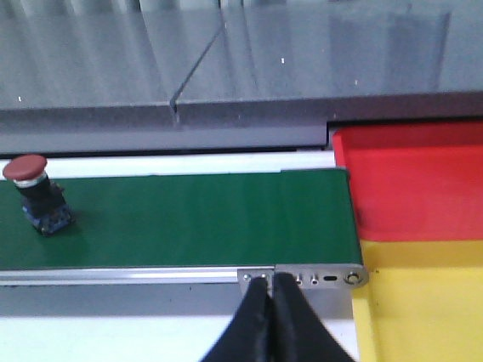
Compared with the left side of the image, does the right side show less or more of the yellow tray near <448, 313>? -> more
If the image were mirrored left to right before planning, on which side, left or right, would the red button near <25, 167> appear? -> right
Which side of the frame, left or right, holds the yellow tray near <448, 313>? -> right
